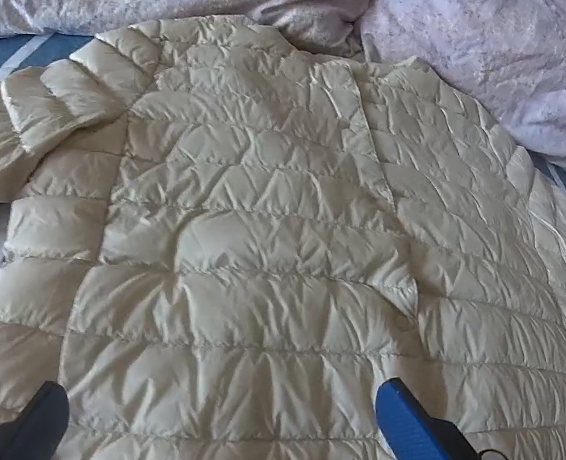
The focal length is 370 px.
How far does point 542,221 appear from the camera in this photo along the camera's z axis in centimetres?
34.7

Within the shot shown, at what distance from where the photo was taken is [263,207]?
0.24m

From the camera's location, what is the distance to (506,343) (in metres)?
0.23

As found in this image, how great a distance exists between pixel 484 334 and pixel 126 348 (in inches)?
9.14

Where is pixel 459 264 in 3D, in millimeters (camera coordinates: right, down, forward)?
(135, 22, 259)

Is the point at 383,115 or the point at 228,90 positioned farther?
the point at 383,115

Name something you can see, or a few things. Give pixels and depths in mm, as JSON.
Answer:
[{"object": "cream quilted puffer jacket", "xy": [226, 274], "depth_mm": 203}]

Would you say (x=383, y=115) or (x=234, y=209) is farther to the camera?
(x=383, y=115)

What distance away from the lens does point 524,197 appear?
370 millimetres

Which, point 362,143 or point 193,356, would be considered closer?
point 193,356

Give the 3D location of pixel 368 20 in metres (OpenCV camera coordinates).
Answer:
(0.122, -0.280, 0.432)

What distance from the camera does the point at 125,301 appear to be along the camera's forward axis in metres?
0.18

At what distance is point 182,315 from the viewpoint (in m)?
0.18

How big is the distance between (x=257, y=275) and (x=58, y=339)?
114mm

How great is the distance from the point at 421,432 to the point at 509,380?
188 millimetres

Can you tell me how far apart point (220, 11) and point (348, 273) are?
349mm

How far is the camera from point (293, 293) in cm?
20.6

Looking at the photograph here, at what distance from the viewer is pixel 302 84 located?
0.35m
